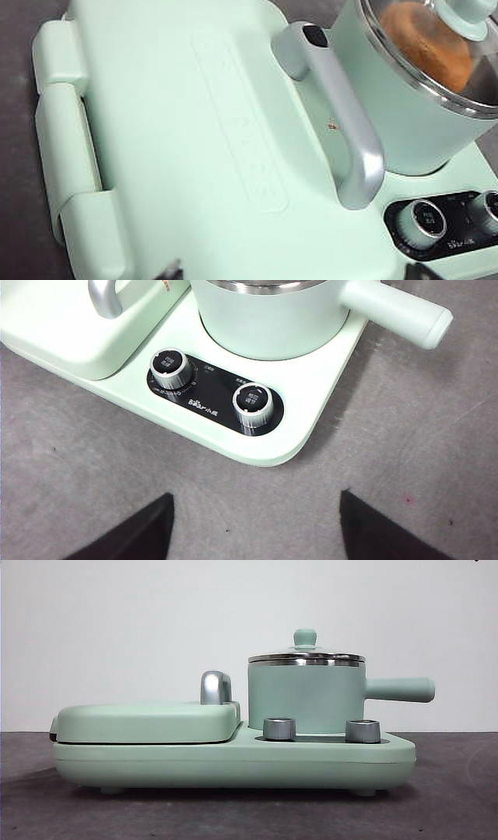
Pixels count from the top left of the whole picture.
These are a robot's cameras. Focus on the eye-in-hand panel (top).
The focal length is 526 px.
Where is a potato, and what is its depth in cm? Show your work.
Location: (424, 44)
Endpoints: (385, 7), (469, 77)
Apparent size = sqrt((469 - 385)**2 + (77 - 7)**2) = 109 px
True size ~ 8.8 cm
Distance from the camera = focal length * true size / apparent size = 526 * 8.8 / 109 = 42.5 cm
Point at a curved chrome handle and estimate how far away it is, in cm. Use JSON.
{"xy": [342, 124], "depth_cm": 33.4}
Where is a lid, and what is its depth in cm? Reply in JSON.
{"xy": [445, 36], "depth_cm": 40.8}
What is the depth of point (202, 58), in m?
0.36
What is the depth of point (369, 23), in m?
0.38
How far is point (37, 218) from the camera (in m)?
0.34
